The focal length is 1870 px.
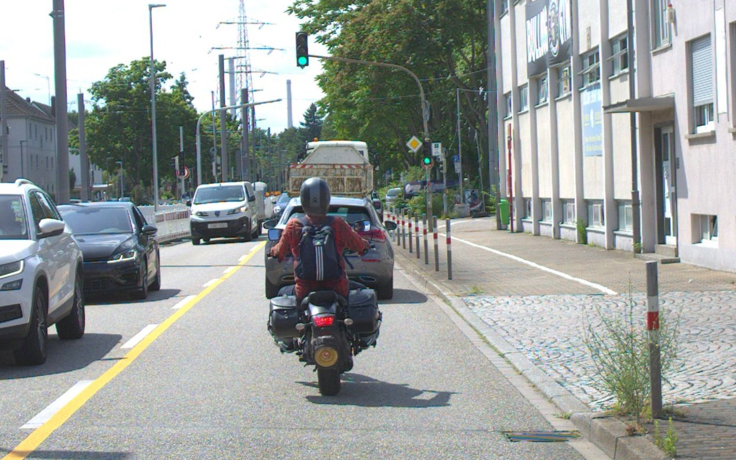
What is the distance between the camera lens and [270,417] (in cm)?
1293

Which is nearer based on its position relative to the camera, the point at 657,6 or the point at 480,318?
the point at 480,318

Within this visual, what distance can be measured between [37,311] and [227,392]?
112 inches

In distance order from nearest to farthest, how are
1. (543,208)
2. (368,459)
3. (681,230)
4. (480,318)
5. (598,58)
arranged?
1. (368,459)
2. (480,318)
3. (681,230)
4. (598,58)
5. (543,208)

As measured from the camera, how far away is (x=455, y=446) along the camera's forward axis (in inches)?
457

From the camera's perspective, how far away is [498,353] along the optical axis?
58.7 feet

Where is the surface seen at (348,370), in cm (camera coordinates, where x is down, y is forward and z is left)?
(100, 1333, 14)

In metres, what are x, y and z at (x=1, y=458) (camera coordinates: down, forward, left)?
(1.30, 10.68, 2.10)

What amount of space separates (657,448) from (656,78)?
23.6 metres

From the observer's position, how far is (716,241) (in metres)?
30.0

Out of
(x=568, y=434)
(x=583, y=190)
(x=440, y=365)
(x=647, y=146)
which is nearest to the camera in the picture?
(x=568, y=434)

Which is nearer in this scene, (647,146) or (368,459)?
(368,459)

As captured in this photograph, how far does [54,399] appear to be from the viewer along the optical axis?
13.8 m

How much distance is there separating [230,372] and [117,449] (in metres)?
4.75

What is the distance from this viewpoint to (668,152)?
110 feet

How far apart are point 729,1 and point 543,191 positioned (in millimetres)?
25966

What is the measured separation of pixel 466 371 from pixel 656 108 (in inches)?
655

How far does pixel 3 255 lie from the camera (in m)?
16.7

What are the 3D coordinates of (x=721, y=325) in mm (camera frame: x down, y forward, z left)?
(976, 19260, -3629)

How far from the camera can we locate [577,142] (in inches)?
1809

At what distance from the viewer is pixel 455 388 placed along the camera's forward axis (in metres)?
14.9

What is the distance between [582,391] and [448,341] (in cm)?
474
